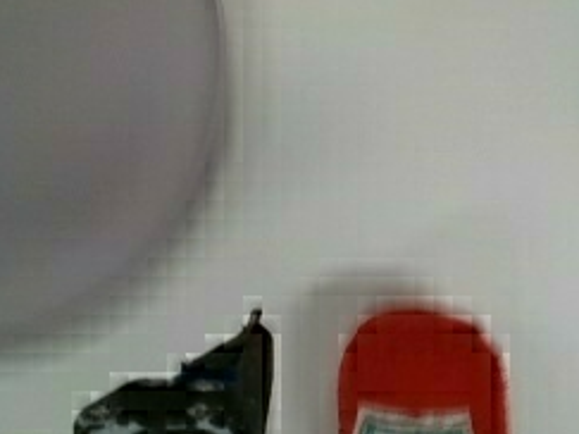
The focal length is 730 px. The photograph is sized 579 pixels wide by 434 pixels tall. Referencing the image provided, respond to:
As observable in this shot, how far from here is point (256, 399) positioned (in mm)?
126

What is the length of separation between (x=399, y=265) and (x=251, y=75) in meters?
0.11

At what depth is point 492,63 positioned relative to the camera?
1.030 ft

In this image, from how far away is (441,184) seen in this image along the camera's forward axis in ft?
1.04

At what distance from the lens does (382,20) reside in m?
0.32

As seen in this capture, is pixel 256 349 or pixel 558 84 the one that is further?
pixel 558 84

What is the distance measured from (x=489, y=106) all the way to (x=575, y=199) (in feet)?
0.18

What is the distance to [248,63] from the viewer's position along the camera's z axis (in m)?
0.32

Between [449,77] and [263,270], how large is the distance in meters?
0.12

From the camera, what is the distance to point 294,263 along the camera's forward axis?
1.059ft

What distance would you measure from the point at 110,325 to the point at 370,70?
161 mm

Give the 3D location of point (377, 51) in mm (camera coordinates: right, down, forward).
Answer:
(38, -72, 318)

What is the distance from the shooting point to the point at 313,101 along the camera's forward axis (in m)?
0.32

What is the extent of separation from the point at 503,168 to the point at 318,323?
0.10 meters

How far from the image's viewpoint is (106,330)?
33.2cm

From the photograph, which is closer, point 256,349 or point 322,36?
point 256,349

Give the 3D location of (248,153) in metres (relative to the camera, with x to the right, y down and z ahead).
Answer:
(-0.018, -0.028, 0.324)

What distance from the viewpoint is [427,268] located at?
0.32m

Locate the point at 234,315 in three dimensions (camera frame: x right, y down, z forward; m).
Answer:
(-0.024, 0.044, 0.325)

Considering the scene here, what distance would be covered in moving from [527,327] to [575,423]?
45 mm
